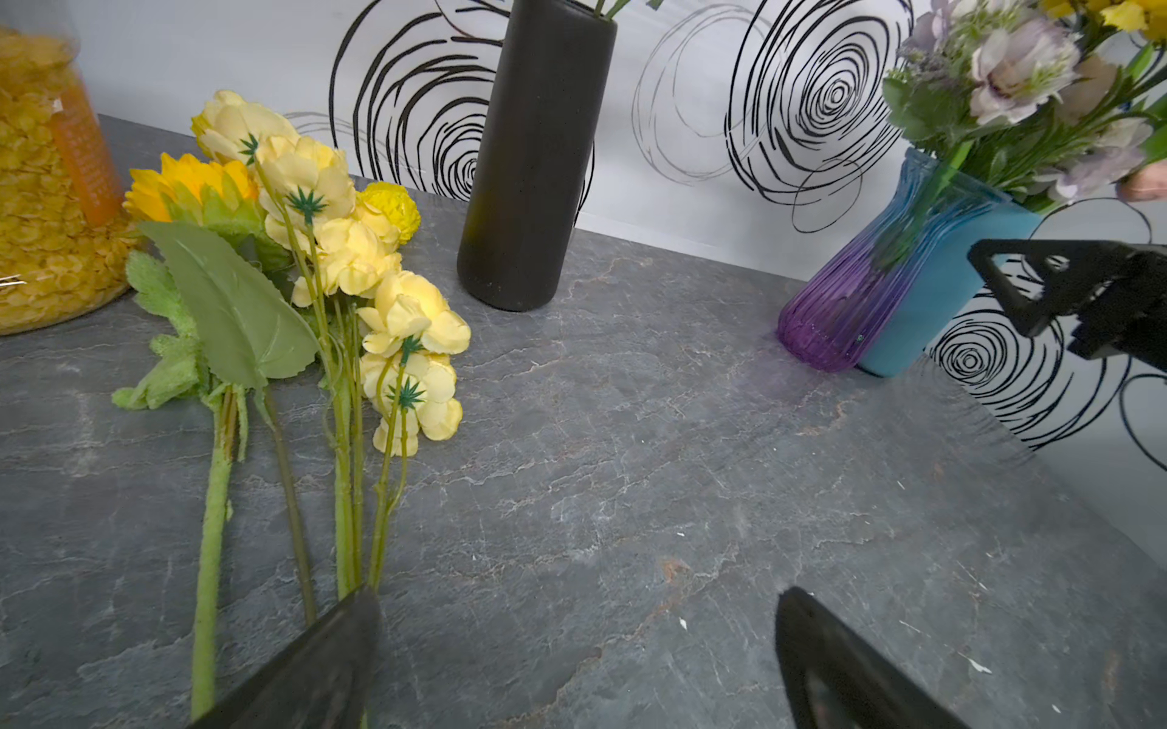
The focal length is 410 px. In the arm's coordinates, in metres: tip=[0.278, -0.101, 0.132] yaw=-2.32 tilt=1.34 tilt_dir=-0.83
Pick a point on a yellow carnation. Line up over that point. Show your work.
Yellow carnation: at (386, 195)
Spot straight below the gripper: (478, 723)
Gap right in the picture ~ -0.150 m
Gap up in the picture ~ 0.325 m
Picture right, in the arm's axes = (cos(yaw), sin(yaw)) = (cos(-2.32), sin(-2.32)) = (-0.681, -0.732)
Picture up, in the arm's axes = (-sin(yaw), cos(yaw)) = (0.732, -0.681)
Move = gap right * picture right + gap up * picture up = -0.150 * (-0.681, -0.732) + 0.325 * (0.732, -0.681) = (0.340, -0.112) m
New position = tip + move = (0.278, -0.101) + (0.340, -0.112) = (0.618, -0.213) m
Distance to move = sqrt(0.340**2 + (-0.112)**2) = 0.358 m
Lined up before moving (within 0.02 m)? 0.358 >= 0.02, so no
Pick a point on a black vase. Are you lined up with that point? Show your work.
Black vase: at (557, 47)
Spot straight below the gripper: (478, 723)
Gap right in the picture ~ -0.039 m, ignoring height (the point only appears right of the landing spot because of the viewpoint)
Gap up in the picture ~ 0.283 m
Picture right, in the arm's axes = (cos(yaw), sin(yaw)) = (cos(-2.32), sin(-2.32)) = (-0.681, -0.732)
Picture up, in the arm's axes = (-sin(yaw), cos(yaw)) = (0.732, -0.681)
Move = gap right * picture right + gap up * picture up = -0.039 * (-0.681, -0.732) + 0.283 * (0.732, -0.681) = (0.234, -0.164) m
New position = tip + move = (0.278, -0.101) + (0.234, -0.164) = (0.512, -0.265) m
Distance to move = sqrt(0.234**2 + (-0.164)**2) = 0.286 m
Lined up (within 0.02 m)? 0.286 >= 0.02, so no
